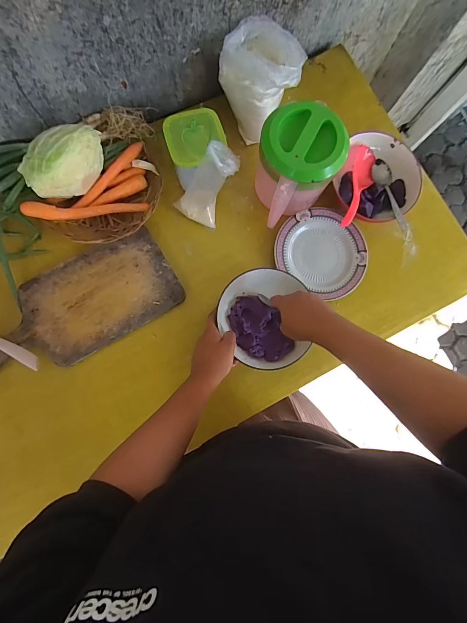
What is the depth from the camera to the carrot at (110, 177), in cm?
58.3
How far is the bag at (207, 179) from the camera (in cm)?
56.6
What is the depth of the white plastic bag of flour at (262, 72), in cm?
60.1
